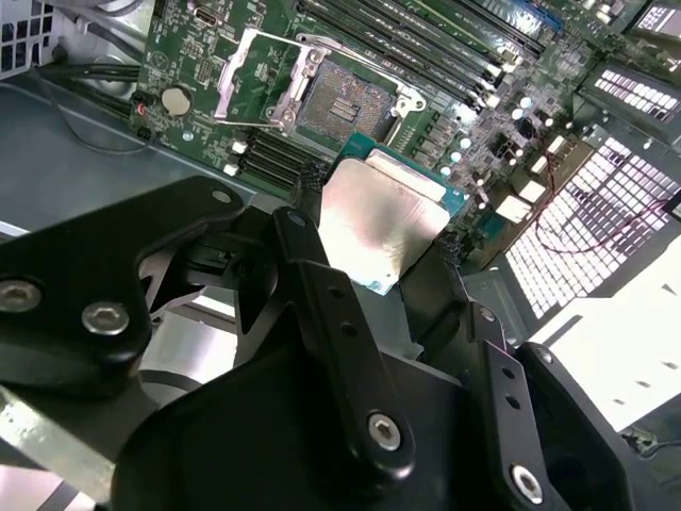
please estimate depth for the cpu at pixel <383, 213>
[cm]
The camera is 14.2 centimetres from the cpu at pixel <383, 213>.
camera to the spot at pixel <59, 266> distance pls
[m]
I'd say 0.067 metres.
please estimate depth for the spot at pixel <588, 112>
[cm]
Somewhere near 29.7 centimetres.
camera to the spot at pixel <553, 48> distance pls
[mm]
About 284 millimetres.
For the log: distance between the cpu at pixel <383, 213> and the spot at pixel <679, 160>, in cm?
~19.6 centimetres
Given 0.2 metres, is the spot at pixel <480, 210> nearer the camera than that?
no
